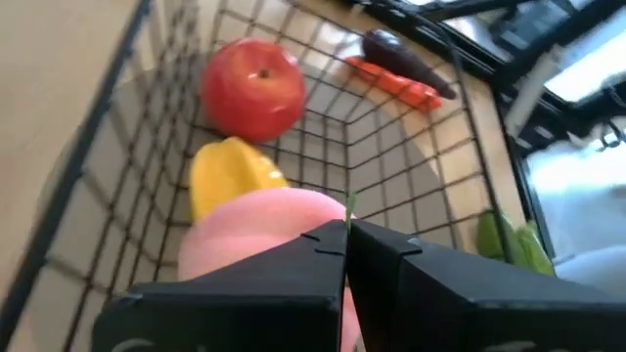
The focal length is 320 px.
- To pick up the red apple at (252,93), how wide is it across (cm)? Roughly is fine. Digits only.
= 8
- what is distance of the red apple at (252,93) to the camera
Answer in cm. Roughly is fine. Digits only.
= 22
